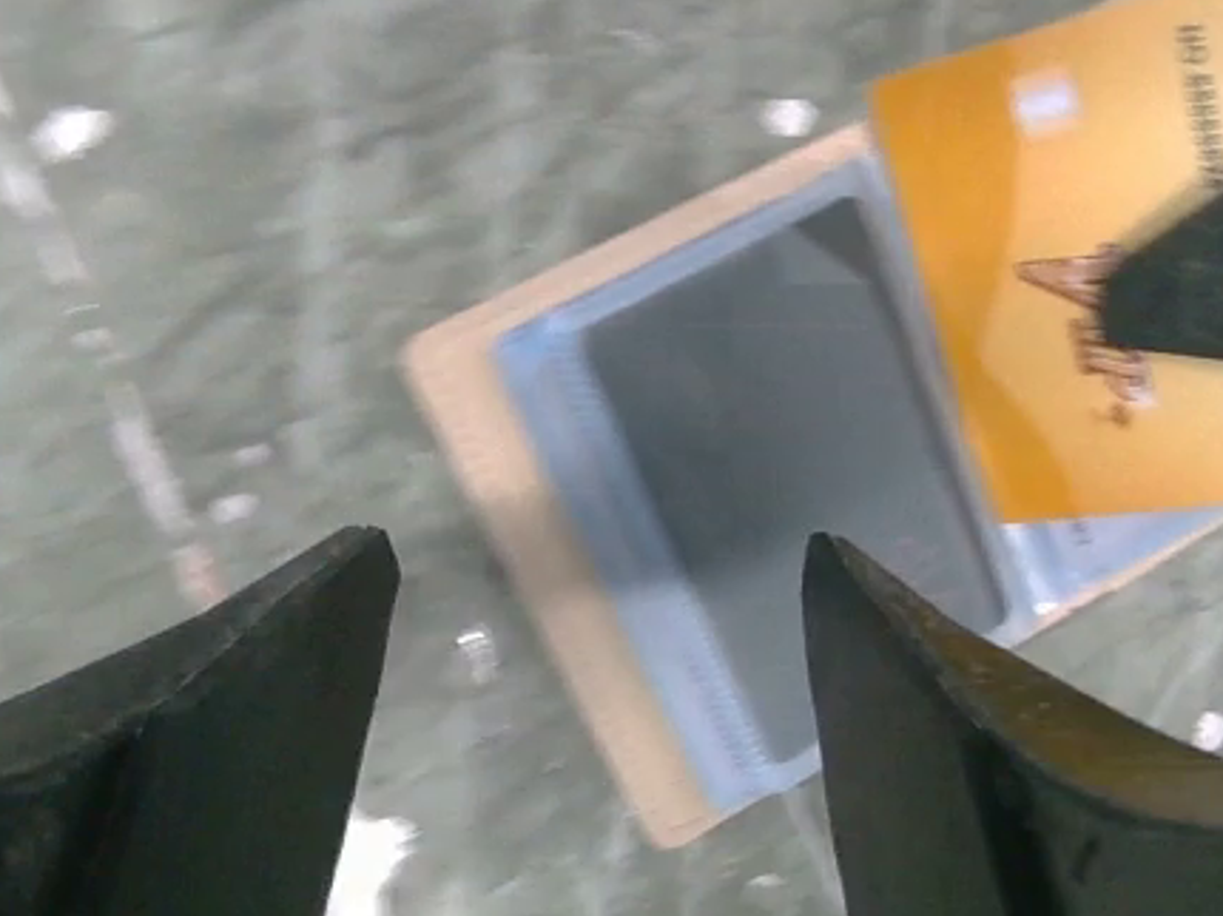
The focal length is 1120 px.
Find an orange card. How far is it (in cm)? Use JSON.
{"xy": [1059, 137], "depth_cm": 17.3}
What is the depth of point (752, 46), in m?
0.186
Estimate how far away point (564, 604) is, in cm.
19.2
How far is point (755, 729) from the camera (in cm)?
20.6
